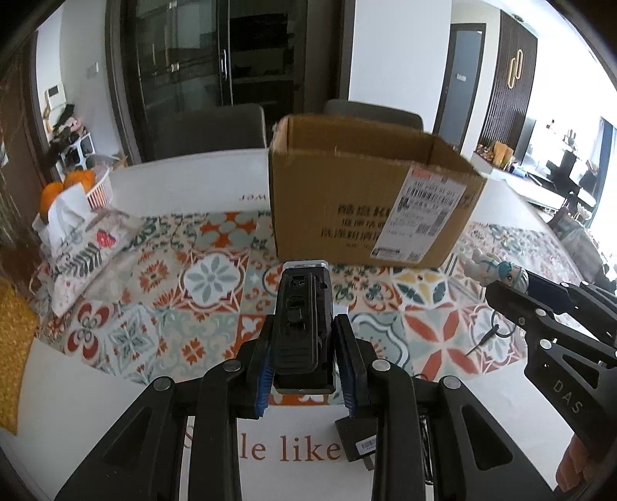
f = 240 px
further back: point (366,434) or point (221,380): Point (366,434).
point (471,324) camera distance: 247mm.
point (306,176) range from camera: 211mm.
camera-nearest of point (173,115) and point (474,197): Point (474,197).
point (452,274) depth estimate: 304mm.
point (366,434) ↔ point (471,324) distance: 202mm.
